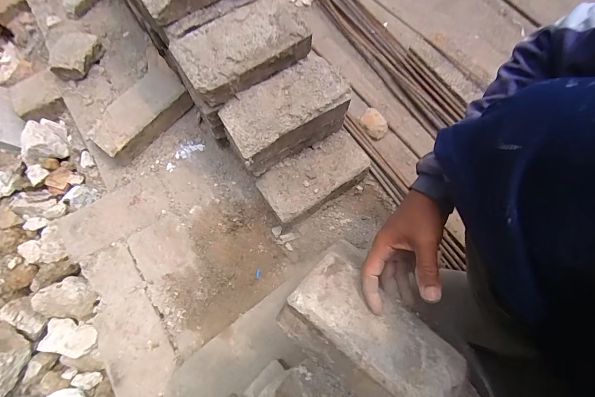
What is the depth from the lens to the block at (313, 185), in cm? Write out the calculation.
Edge pixels: (268, 206), (359, 146)
True span parallel to the image plane ≈ 21.7 cm
Span in pixels = sqrt((359 - 268)^2 + (206 - 146)^2) = 109 px
Focal length ≈ 330 px
Distance from the camera = focal length * true span / span in pixels = 330 * 21.7 / 109 = 65.7 cm
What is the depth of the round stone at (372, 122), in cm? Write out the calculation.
Edge pixels: (363, 113), (384, 135)
True span parallel to the image plane ≈ 6.9 cm
Span in pixels = sqrt((384 - 363)^2 + (135 - 113)^2) = 30 px
Distance from the camera = focal length * true span / span in pixels = 330 * 6.9 / 30 = 75.9 cm
